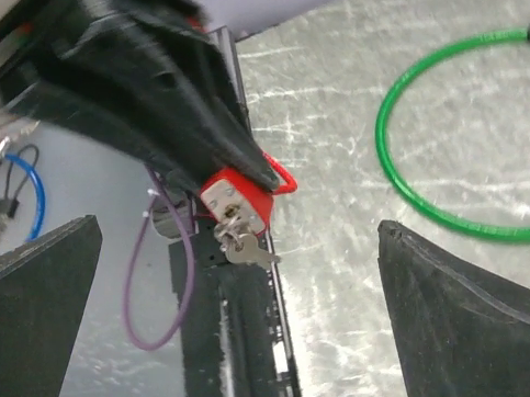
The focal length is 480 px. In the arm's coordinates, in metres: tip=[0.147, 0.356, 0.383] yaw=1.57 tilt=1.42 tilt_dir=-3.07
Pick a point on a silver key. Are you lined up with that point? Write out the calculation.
Silver key: pixel (246, 253)
Spot straight below the gripper: (407, 378)
Gap right in the image ≈ -0.027 m
Gap up in the image ≈ 0.019 m
Image right, in the arm's axes = (cos(yaw), sin(yaw)) = (cos(1.57), sin(1.57)) = (0.001, 1.000)
Image up, in the arm's axes = (-sin(yaw), cos(yaw)) = (-1.000, 0.001)
Move = gap right × image right + gap up × image up = -0.027 × (0.001, 1.000) + 0.019 × (-1.000, 0.001) = (-0.019, -0.027) m
Goal = tip + move = (0.147, 0.356) + (-0.019, -0.027) = (0.128, 0.329) m
Distance to move = √((-0.019)² + (-0.027)²) = 0.033 m
Lined up (within 0.02 m)? 0.033 ≥ 0.02, so no
